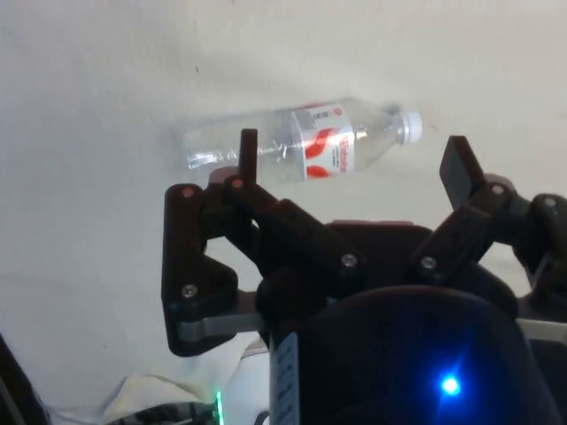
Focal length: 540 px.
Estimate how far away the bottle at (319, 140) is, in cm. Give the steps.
Physical size ≈ 22.4 cm
Edges: (187, 162), (421, 124)
Size in the image = sqrt((421 - 187)^2 + (162 - 124)^2) = 237 px
Distance from the camera = focal length * physical size / size in the image = 540 * 22.4 / 237 = 51.0 cm
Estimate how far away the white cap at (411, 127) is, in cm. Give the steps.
Physical size ≈ 3.0 cm
Edges: (411, 112), (413, 144)
Size in the image = sqrt((413 - 411)^2 + (144 - 112)^2) = 32 px
Distance from the camera = focal length * physical size / size in the image = 540 * 3.0 / 32 = 50.6 cm
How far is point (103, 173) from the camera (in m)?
0.545
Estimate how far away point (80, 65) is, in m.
0.460
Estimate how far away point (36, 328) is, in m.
0.701
